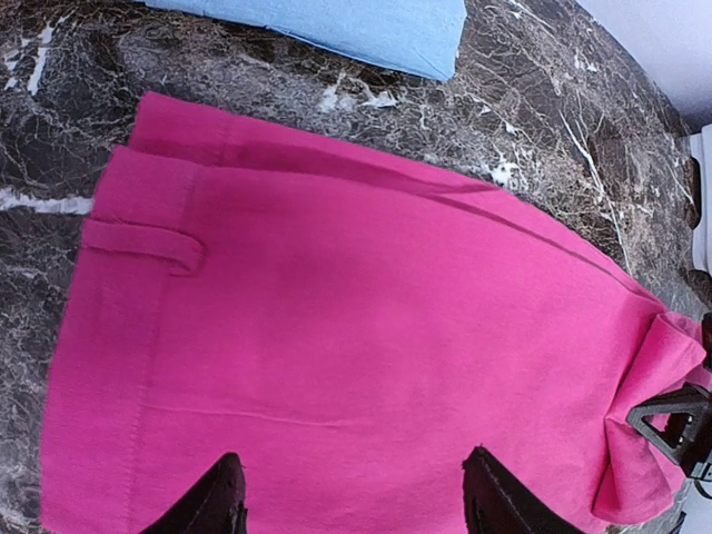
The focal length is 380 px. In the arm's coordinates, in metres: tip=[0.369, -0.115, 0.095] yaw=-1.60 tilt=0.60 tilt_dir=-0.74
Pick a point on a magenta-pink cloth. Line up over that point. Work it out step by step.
Magenta-pink cloth: at (347, 316)
Where the gripper would land: (286, 398)
Gap right in the image: about 0.028 m
Gap up in the image: about 0.036 m
Image right, in the arm's axes = (cos(yaw), sin(yaw)) = (cos(-1.60), sin(-1.60)) = (-0.029, -1.000)
Image up, in the arm's axes = (-sin(yaw), cos(yaw)) = (1.000, -0.029)
Move = gap right * image right + gap up * image up = 0.028 * (-0.029, -1.000) + 0.036 * (1.000, -0.029) = (0.035, -0.029) m
Goal = tip + move = (0.369, -0.115) + (0.035, -0.029) = (0.404, -0.144) m
Length of the move = sqrt(0.035^2 + (-0.029)^2) = 0.045 m
Lined up already (within 0.02 m)? 0.045 >= 0.02, so no
